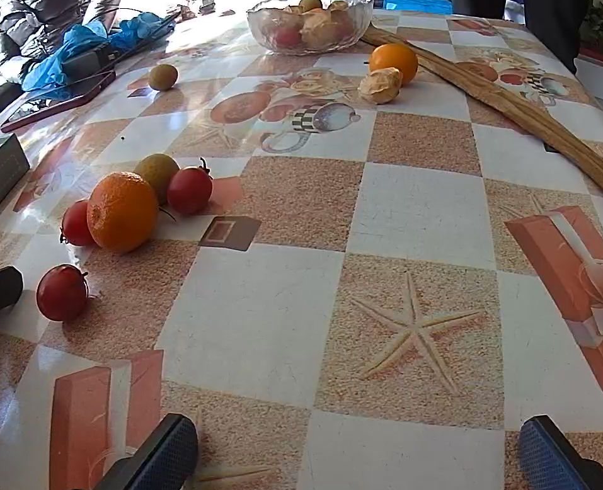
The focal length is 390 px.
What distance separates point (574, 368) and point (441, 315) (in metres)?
0.05

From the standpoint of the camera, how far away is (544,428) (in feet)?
0.27

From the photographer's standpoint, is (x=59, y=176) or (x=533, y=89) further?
(x=533, y=89)

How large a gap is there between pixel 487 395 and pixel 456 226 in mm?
79

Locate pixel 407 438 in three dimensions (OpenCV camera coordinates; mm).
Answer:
(31, 57, 101)

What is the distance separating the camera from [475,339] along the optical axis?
0.12 m

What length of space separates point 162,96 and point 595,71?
192.3 centimetres

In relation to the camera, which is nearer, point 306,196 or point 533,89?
point 306,196

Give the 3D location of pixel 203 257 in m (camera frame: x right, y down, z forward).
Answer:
(-0.042, 0.004, 0.164)

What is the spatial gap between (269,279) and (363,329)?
42 mm

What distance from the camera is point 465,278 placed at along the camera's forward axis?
0.14 m

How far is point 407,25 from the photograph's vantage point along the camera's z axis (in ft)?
1.38

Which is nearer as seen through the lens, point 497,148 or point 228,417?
point 228,417

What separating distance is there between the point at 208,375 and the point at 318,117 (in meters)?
0.18

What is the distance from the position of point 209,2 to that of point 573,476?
4.652ft

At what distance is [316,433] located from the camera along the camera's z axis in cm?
10.7

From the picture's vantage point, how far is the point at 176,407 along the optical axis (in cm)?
11.7

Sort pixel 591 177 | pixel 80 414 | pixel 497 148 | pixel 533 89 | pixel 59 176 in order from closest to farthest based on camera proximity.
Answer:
pixel 80 414
pixel 591 177
pixel 497 148
pixel 59 176
pixel 533 89

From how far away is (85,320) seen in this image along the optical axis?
0.485 feet

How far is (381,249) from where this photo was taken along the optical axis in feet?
0.51

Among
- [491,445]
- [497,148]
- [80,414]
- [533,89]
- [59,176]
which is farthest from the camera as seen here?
[533,89]

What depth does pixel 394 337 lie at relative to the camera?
127 millimetres

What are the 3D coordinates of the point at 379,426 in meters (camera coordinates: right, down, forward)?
(0.023, 0.054, 0.106)
